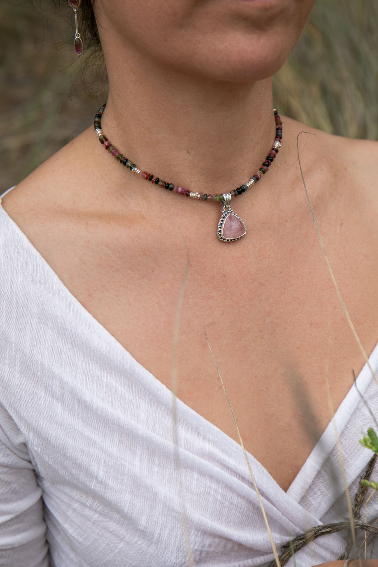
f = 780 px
**Question:** How far does the pink stone pendant at pixel (229, 223) sit from the beaded silver pendant frame at pixel (223, 219) in cm?
**Answer:** 0.5

**Question:** Please report the distance between the lens and the beaded silver pendant frame. (in cm)
**Answer:** 50.0

**Question:** Please tell me the depth of the pink stone pendant at pixel (229, 223) as seen from the camera. (in cm)
**Answer:** 50.0

**Question:** Judging from the image, how far is the point at (197, 296) from the point at (107, 332) in cm?
**Answer:** 6.1

**Question:** distance from camera to the point at (3, 378) in cm?
**Answer:** 46.9

**Question:** camera to the point at (197, 296) distance pls
(in cm)
**Answer:** 48.6

**Question:** Where along the depth axis is the point at (280, 165), counting from the camera in cm?
**Answer:** 52.7

**Question:** Quick one: depth of the point at (107, 332) in cm?
**Answer:** 46.8

